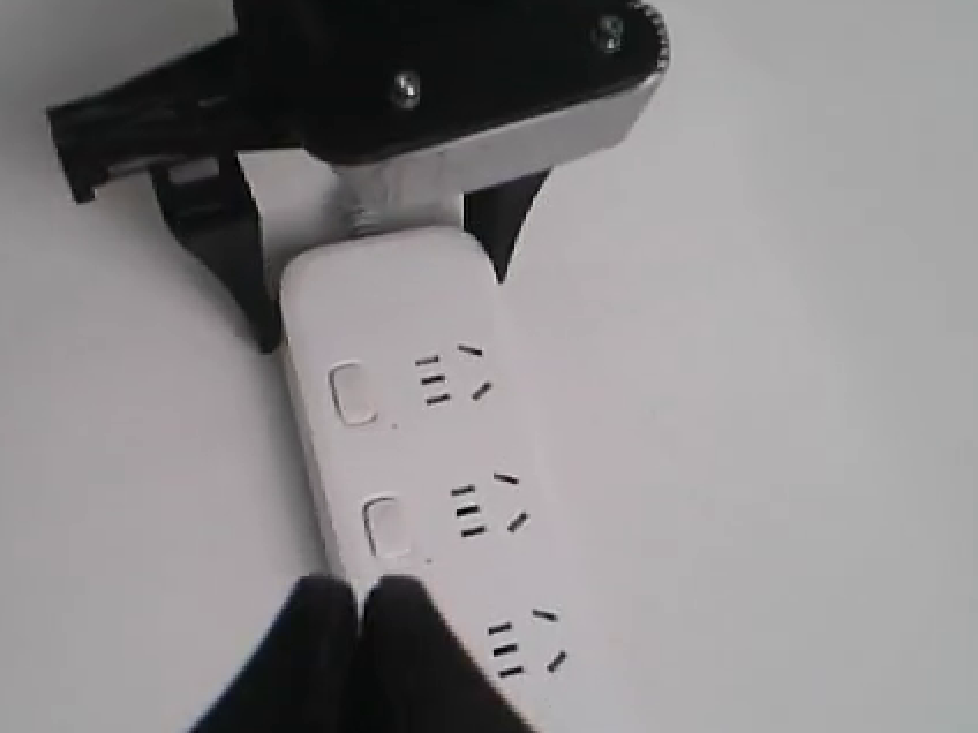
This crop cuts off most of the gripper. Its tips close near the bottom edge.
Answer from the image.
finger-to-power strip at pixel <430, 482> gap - 21.9 cm.
